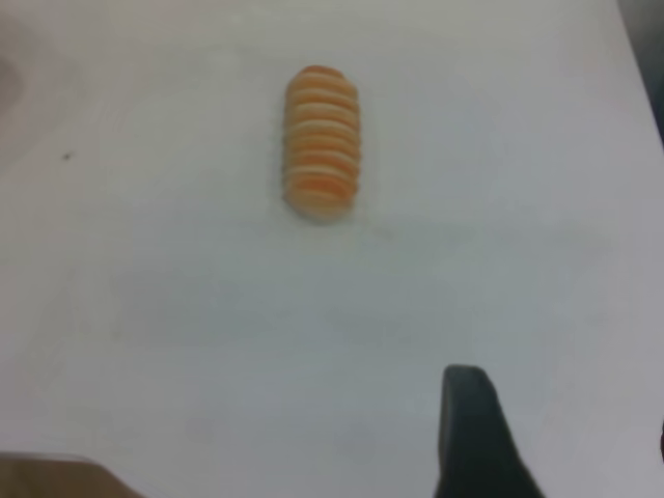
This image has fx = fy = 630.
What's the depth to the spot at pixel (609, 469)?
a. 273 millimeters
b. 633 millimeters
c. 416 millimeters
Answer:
c
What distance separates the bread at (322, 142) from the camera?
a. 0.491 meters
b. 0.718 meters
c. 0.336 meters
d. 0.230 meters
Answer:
a
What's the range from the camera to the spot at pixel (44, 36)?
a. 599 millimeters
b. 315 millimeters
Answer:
a
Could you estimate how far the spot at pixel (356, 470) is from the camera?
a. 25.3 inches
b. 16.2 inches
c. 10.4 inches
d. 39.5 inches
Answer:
b
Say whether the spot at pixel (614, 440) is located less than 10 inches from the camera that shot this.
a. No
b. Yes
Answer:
a
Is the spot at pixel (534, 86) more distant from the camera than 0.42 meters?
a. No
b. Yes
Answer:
b
